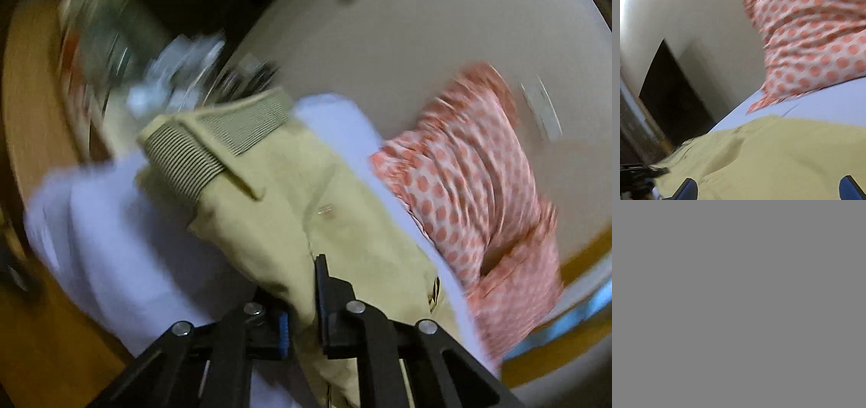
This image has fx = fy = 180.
**Question:** Compute the depth of point 727,7 in camera coordinates. Use a full sentence.
**Answer:** Measured from the camera, point 727,7 is 71.2 cm away.

**Question:** Along the viewing direction, how far away is the orange polka-dot pillows located at 855,29? Use a full sentence.
**Answer:** The distance from the camera to the orange polka-dot pillows located at 855,29 comes out to 33.2 cm.

**Question:** Check whether the distance from the camera to point 674,10 exceeds 70 cm. Yes or no?
**Answer:** yes

